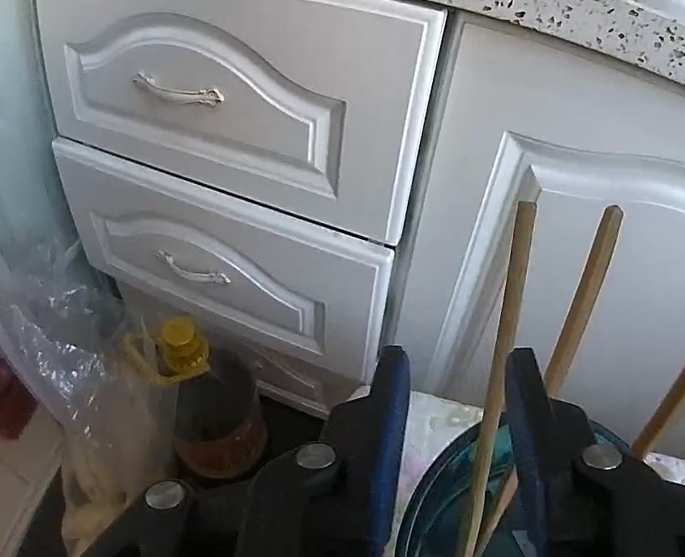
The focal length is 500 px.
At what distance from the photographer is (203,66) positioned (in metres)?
0.397

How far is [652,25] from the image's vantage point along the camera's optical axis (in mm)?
237

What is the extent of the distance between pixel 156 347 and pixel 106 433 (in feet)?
0.394

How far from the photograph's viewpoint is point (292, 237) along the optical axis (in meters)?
0.477

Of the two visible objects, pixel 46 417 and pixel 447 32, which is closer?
pixel 447 32

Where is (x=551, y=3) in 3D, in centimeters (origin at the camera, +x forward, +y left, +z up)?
(25.8, -12.4, 17.3)

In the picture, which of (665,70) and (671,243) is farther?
(671,243)

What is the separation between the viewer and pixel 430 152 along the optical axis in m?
0.397

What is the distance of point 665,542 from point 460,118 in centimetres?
35.2

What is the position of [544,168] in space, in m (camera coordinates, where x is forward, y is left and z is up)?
(0.363, -0.157, 0.087)

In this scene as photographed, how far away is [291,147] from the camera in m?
0.419

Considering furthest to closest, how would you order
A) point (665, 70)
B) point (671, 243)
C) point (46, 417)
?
1. point (46, 417)
2. point (671, 243)
3. point (665, 70)

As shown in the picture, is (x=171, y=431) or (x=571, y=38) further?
(x=171, y=431)

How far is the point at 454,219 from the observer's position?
43.3 cm

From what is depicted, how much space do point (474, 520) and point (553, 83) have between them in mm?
288

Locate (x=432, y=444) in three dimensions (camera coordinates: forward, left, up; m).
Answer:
(0.316, -0.056, -0.111)

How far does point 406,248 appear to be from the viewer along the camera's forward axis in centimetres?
48.6

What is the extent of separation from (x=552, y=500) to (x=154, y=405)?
53.5 cm

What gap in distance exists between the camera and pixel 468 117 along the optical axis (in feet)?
1.181

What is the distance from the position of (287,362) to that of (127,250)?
0.894ft

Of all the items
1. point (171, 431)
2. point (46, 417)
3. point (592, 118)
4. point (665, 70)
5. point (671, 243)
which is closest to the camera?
point (665, 70)

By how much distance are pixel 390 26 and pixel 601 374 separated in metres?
0.422

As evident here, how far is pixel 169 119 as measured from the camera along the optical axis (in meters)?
0.455
